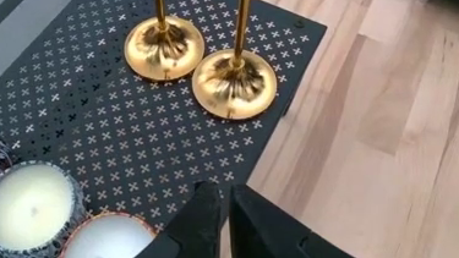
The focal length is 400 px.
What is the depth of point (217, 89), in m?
0.308
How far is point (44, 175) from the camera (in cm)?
25.0
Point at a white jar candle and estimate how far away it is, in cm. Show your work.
Location: (31, 206)
Endpoints: (0, 251), (60, 169)
Span in the image = sqrt((60 - 0)^2 + (251 - 169)^2) = 102 px
Physical span ≈ 5.8 cm
Distance from the camera = focal length * physical span / span in the image = 400 * 5.8 / 102 = 22.7 cm
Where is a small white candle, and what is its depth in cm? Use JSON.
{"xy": [107, 241], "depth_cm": 23.0}
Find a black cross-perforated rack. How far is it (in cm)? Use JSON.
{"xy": [123, 129], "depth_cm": 30.6}
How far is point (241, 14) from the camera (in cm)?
24.8
